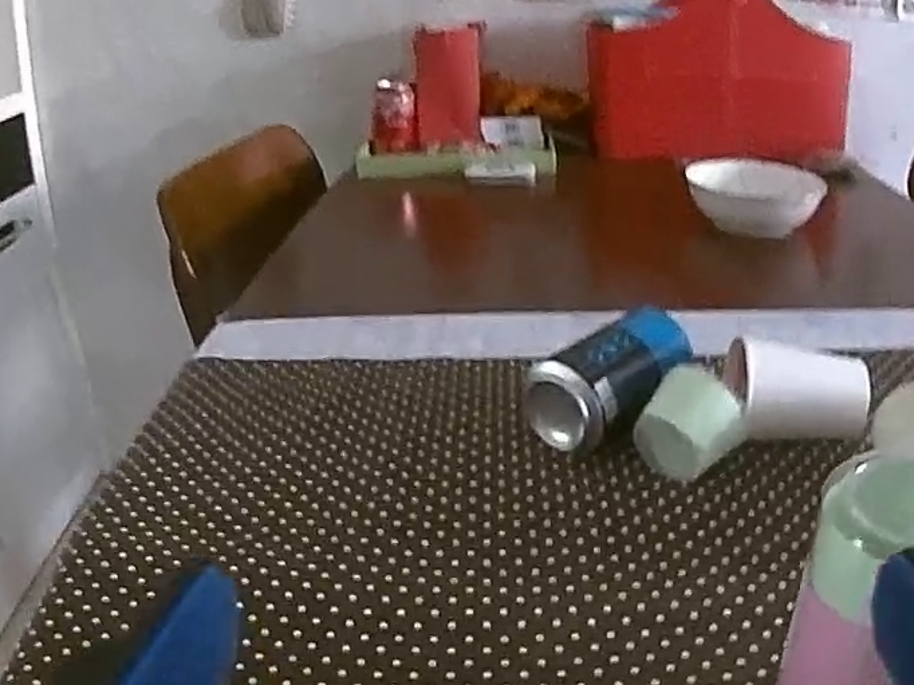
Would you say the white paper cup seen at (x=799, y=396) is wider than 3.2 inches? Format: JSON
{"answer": false}
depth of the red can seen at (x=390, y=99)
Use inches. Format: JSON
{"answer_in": 49.6}
